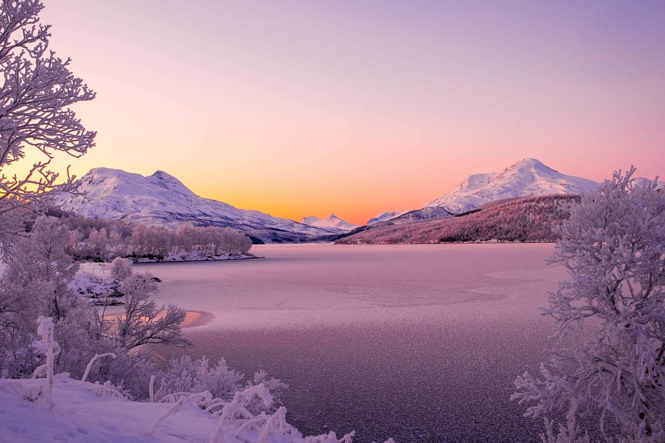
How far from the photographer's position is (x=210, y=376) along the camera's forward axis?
7.80m

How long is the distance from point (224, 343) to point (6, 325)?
308 inches

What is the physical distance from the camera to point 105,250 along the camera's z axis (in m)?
70.6

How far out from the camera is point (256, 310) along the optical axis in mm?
21058

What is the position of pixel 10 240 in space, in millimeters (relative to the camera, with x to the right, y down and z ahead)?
(-5477, 328, 6514)

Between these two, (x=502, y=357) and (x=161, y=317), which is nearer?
(x=502, y=357)

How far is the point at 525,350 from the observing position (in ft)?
44.7

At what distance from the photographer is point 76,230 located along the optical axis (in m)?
75.5

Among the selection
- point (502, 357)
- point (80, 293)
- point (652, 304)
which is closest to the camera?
point (652, 304)

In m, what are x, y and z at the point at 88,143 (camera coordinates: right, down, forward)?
(-3.83, -1.22, 6.02)

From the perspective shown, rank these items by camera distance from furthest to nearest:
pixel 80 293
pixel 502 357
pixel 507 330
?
pixel 80 293, pixel 507 330, pixel 502 357

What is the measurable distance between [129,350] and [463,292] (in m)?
19.4

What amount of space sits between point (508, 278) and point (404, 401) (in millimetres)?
26851

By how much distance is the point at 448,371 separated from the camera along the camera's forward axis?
11606 millimetres

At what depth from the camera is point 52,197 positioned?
6.45 meters

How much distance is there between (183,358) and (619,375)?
7659 millimetres

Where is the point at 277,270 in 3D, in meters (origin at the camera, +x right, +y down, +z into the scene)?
(-6.76, 5.68, 48.65)

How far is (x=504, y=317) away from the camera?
726 inches

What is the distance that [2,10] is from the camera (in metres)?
5.77

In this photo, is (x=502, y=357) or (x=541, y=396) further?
(x=502, y=357)

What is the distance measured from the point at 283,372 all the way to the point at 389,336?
5373mm

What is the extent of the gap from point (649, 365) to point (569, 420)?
4.31 ft
